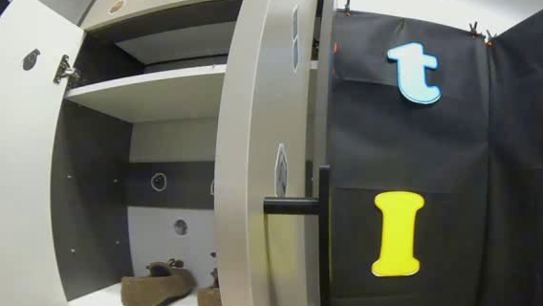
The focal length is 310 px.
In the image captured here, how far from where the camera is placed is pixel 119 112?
2.169ft

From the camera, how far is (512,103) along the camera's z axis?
72.2 centimetres

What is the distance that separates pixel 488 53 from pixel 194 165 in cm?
106.7

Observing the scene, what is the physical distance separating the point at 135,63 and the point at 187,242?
532mm

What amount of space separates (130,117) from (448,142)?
3.103 feet

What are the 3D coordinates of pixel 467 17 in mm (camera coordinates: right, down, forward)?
(768, -705, 994)

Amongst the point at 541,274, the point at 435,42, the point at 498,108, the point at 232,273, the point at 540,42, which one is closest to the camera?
the point at 232,273

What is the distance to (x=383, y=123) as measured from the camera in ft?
3.020

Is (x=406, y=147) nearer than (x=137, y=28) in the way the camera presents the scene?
No

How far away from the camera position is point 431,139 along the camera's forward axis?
0.882 meters

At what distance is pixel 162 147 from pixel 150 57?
26.9cm

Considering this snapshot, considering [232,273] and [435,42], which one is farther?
[435,42]

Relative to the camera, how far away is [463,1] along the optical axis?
1018 mm

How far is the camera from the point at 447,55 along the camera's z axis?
919 mm

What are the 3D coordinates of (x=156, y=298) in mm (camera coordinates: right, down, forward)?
(-239, 286, 482)

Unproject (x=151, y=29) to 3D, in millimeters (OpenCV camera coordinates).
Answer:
(-278, -296, 566)

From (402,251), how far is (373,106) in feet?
1.774

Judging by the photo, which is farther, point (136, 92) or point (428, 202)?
point (428, 202)

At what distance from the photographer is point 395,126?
912 millimetres

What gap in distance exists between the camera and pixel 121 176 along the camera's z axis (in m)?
0.719

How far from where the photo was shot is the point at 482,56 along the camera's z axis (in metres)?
0.884

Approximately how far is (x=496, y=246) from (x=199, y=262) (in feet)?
2.864

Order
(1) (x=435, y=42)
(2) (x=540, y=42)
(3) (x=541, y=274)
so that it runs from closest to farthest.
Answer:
(3) (x=541, y=274), (2) (x=540, y=42), (1) (x=435, y=42)
